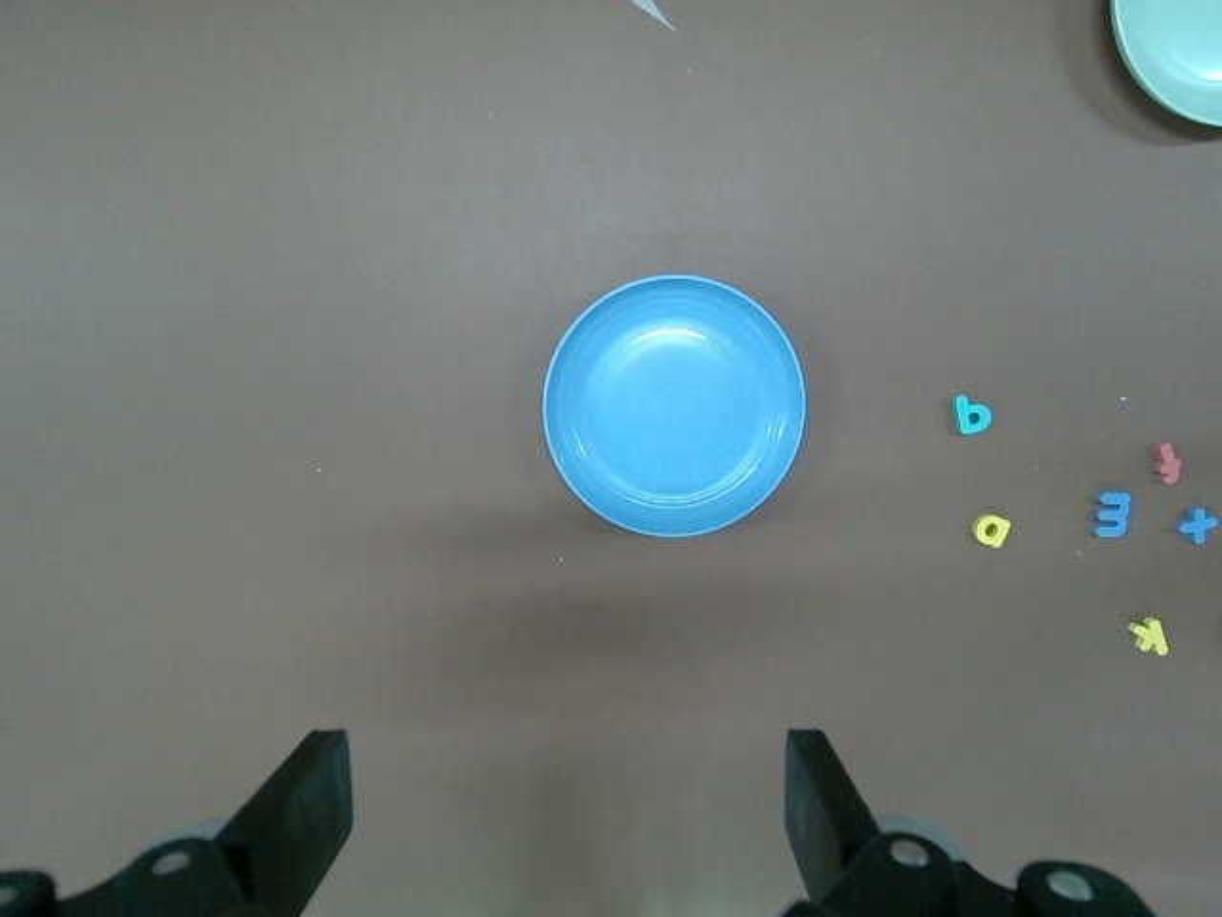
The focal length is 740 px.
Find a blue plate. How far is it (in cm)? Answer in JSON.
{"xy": [673, 390], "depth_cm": 56.9}
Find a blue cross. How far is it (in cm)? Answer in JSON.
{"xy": [1194, 520], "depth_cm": 59.2}
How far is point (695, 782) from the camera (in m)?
0.634
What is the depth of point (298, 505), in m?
0.591
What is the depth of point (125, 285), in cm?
56.0
